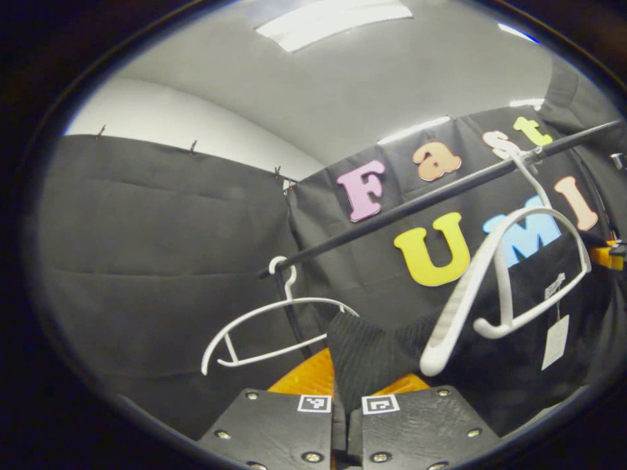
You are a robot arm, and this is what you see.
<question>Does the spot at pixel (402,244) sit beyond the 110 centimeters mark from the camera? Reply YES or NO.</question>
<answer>NO.</answer>
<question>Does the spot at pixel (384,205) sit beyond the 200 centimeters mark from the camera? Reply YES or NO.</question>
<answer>NO.</answer>
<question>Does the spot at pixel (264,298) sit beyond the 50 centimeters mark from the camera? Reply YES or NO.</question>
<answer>YES.</answer>
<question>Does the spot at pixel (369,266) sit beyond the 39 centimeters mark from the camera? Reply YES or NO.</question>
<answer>YES.</answer>
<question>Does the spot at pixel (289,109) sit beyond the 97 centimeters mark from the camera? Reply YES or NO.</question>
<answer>YES.</answer>
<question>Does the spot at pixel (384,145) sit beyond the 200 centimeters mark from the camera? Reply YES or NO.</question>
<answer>NO.</answer>
